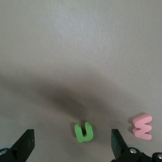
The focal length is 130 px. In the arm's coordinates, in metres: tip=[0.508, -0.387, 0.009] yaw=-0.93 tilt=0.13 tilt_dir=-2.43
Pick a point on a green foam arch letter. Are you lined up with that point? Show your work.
Green foam arch letter: at (89, 135)
Going straight down, the gripper lands at: (73, 124)
Gap right in the picture ~ 0.021 m
Gap up in the picture ~ -0.014 m
Picture right, in the arm's axes = (cos(yaw), sin(yaw)) = (cos(-0.93), sin(-0.93)) = (0.598, -0.802)
Picture up, in the arm's axes = (-sin(yaw), cos(yaw)) = (0.802, 0.598)
Move = gap right * picture right + gap up * picture up = 0.021 * (0.598, -0.802) + (-0.014) * (0.802, 0.598) = (0.001, -0.025) m
Target = tip + move = (0.508, -0.387) + (0.001, -0.025) = (0.509, -0.412) m
Length of the move = sqrt(0.001**2 + (-0.025)**2) = 0.025 m
Lined up (within 0.02 m)? 0.025 >= 0.02, so no
